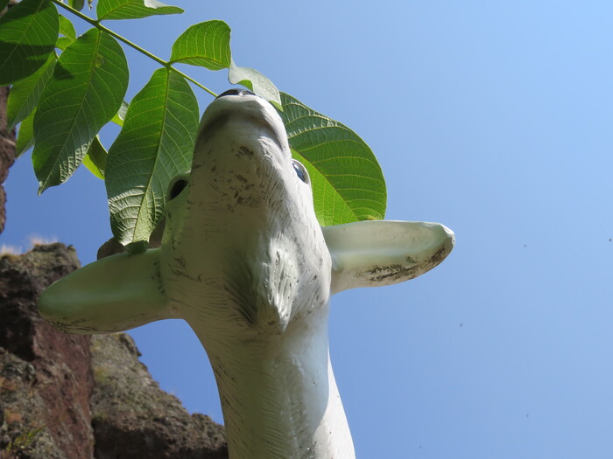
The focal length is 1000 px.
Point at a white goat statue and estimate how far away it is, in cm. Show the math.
Position in the image: (252, 281)
Edges: (203, 117), (322, 456)
Span in the image = √((322 − 203)² + (456 − 117)²) = 359 px
True span ≈ 32.0 cm
Depth = focal length × true span ÷ span in the image = 1000 × 32.0 ÷ 359 = 89.1 cm
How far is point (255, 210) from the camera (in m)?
0.83
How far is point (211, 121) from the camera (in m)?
0.84
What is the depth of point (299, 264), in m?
0.88
